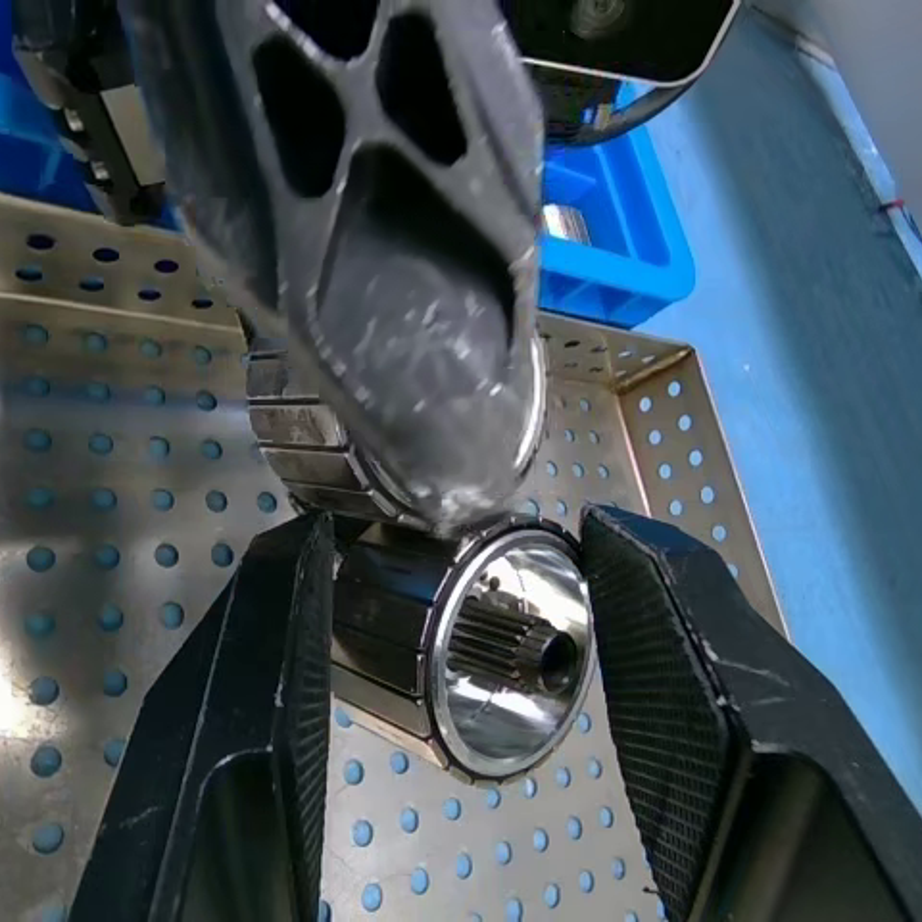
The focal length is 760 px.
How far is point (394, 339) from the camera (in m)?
0.068
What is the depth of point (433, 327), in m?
0.071
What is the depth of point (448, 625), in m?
0.091
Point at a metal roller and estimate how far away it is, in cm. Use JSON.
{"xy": [463, 638], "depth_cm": 10.0}
